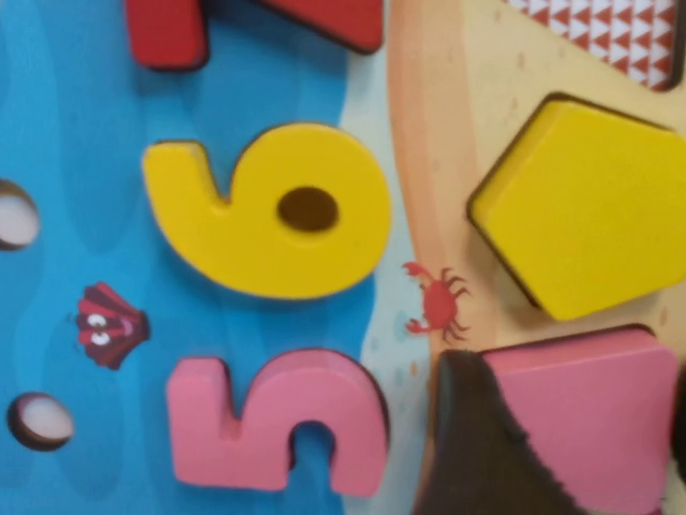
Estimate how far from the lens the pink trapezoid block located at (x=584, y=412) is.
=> That's 11.5 cm.
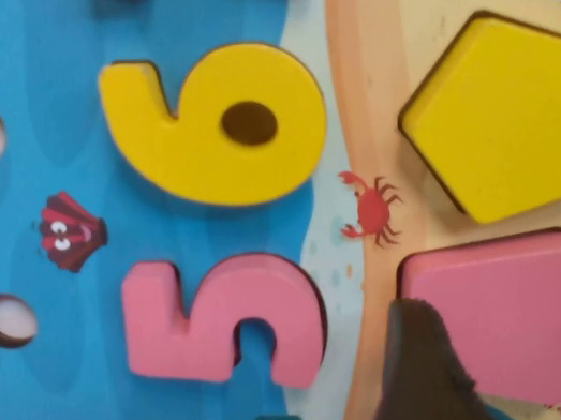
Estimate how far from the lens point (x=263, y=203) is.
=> That's 12.5 cm.
